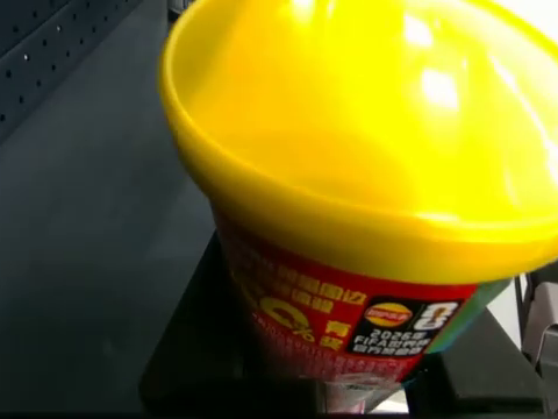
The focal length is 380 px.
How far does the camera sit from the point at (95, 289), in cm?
25.0 cm from the camera.
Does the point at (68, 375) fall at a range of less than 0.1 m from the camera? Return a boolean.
false
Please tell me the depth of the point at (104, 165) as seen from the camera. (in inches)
Looks like 12.4 in.
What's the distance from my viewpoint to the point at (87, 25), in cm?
About 41.1 cm from the camera.
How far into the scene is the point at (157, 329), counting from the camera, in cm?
23.6 cm, roughly.
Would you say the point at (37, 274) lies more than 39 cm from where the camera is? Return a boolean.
false
